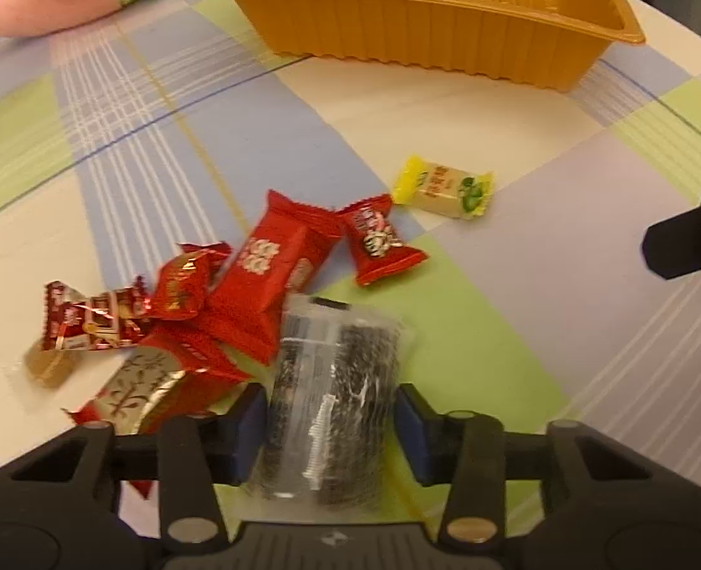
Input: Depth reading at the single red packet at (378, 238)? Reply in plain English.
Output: 19.4 centimeters or so.
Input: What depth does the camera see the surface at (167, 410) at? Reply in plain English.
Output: I'd say 15.0 centimeters.
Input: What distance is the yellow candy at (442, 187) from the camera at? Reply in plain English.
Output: It's about 21.5 centimeters away.
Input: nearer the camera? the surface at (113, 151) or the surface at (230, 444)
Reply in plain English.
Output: That would be the surface at (230, 444).
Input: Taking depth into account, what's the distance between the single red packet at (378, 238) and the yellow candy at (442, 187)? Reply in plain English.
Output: roughly 4.6 centimeters
